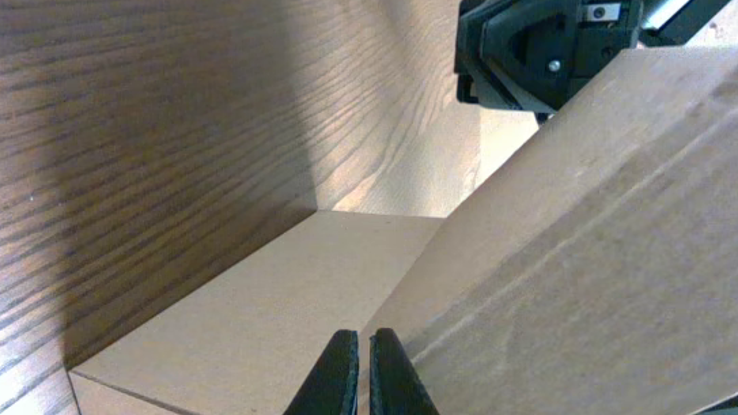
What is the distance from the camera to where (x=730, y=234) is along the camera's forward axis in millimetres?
82

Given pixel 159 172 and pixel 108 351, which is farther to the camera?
pixel 159 172

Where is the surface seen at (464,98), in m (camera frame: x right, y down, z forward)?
(0.065, -0.074, 0.301)

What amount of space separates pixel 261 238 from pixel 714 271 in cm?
22.7

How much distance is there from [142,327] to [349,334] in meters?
0.142

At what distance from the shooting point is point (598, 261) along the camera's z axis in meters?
0.088

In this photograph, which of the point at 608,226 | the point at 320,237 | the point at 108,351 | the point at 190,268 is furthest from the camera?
the point at 320,237

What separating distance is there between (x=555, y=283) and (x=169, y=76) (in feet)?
0.604

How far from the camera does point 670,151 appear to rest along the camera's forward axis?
80 mm

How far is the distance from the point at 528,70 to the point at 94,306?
22.8cm

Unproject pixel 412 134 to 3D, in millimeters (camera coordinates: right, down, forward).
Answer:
(51, -86, 518)

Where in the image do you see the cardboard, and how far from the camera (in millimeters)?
[605, 222], 86 millimeters

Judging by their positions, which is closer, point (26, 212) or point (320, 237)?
point (26, 212)

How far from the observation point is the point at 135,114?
0.184 metres

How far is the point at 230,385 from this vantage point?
0.490 feet

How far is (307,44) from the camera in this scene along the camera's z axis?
30.0cm

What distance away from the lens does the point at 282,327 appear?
182 mm

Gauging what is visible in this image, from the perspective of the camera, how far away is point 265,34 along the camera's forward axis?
0.845 ft
